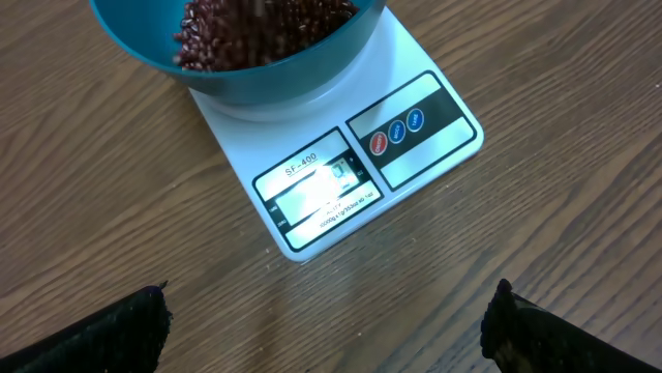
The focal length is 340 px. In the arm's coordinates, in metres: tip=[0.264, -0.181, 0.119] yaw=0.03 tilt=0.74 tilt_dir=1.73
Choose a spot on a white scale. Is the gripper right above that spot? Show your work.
White scale: pixel (413, 145)
Spot straight below the gripper: (353, 294)
Offset right in the image ~ 0.040 m
Offset up in the image ~ 0.092 m
Image right, in the arm's axes = (cos(yaw), sin(yaw)) = (cos(0.03), sin(0.03)) = (1.000, 0.030)
Image up, in the arm's axes = (-sin(yaw), cos(yaw)) = (-0.030, 1.000)
Move = offset right * image right + offset up * image up = 0.040 * (1.000, 0.030) + 0.092 * (-0.030, 1.000) = (0.037, 0.093) m
Goal = tip + move = (0.264, -0.181) + (0.037, 0.093) = (0.301, -0.088) m
Distance to move = sqrt(0.037**2 + 0.093**2) = 0.100 m
Lined up (within 0.02 m)? 0.100 >= 0.02, so no
